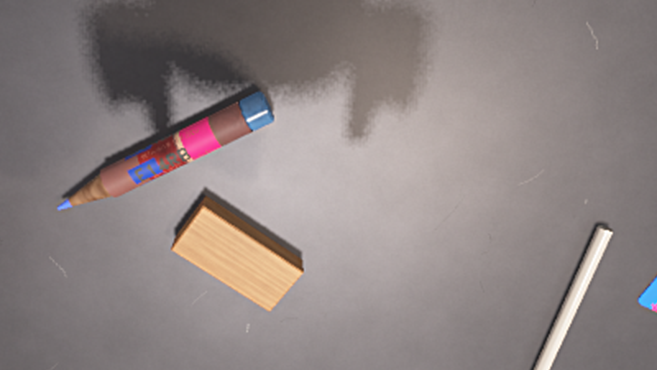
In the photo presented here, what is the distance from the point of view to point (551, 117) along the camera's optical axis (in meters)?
0.274

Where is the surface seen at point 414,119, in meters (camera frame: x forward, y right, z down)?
(0.268, 0.038, -0.029)

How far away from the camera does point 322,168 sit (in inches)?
10.72

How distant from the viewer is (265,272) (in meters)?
0.273

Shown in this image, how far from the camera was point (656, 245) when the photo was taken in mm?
303

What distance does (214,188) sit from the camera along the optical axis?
0.888 feet

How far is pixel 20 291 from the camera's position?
11.03 inches

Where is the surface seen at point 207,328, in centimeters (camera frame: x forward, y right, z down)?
(29.8, -6.4, 7.6)

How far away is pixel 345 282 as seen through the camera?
295 millimetres

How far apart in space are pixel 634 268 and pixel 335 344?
0.154 m

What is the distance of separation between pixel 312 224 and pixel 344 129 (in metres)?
0.049

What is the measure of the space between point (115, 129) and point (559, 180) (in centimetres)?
20.7

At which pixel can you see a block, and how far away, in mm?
[237,254], 268 mm

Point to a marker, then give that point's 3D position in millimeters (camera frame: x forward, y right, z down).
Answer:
(176,150), at (248, -66, -15)

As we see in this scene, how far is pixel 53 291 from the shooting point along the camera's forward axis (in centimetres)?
28.2
